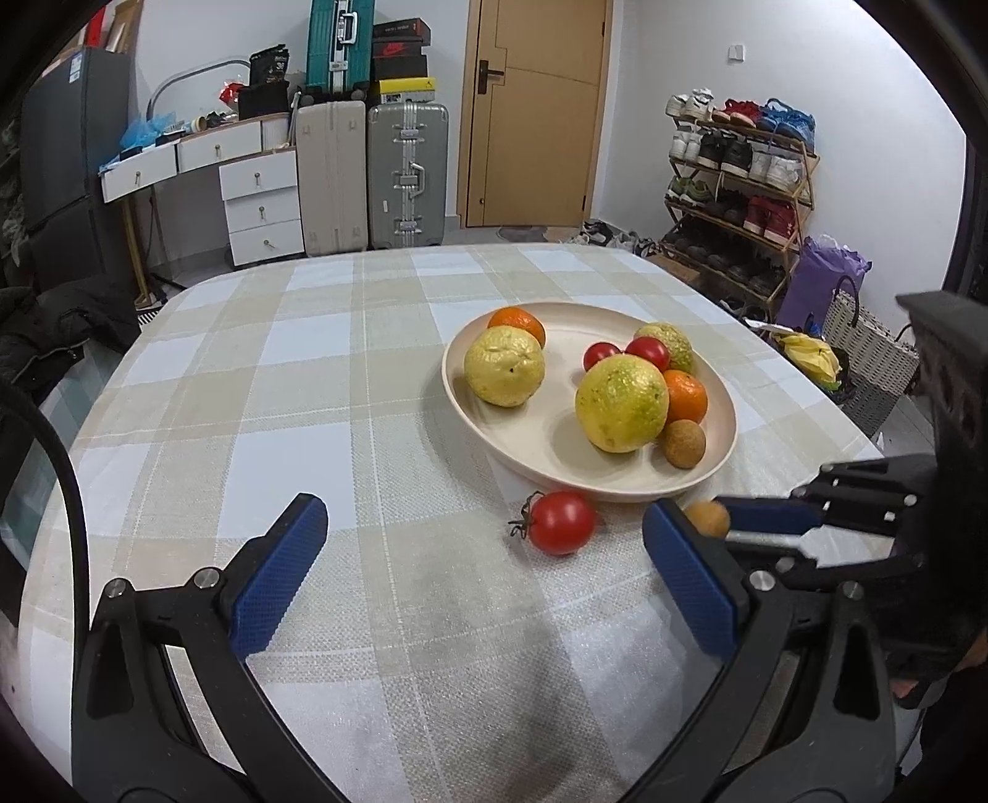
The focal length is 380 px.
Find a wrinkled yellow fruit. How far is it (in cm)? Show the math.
Location: (502, 364)
Opposite edges: (476, 394), (533, 337)
Apparent size = √((533 - 476)² + (394 - 337)²) = 81 px
Real size ≈ 4.6 cm
Distance from the camera = focal length × real size / apparent size = 380 × 4.6 / 81 = 21.6 cm
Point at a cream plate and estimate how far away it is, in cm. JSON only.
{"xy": [540, 438], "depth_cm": 21.5}
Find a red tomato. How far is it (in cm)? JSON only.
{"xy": [649, 349], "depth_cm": 22.2}
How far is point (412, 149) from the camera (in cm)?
134.9
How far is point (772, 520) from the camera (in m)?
0.13
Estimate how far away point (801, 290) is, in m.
0.96
